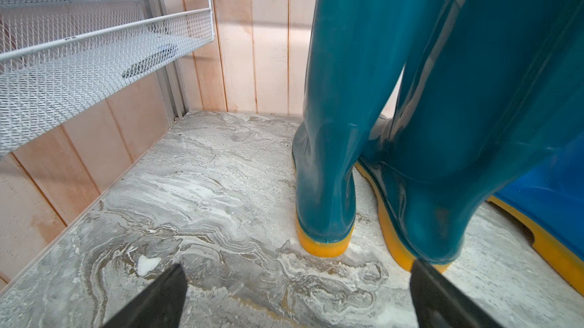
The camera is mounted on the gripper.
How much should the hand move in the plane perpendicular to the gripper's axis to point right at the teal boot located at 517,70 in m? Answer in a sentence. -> Move the gripper 0.110m to the right and 0.066m up.
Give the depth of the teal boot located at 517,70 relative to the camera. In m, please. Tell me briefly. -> Looks like 0.114m.
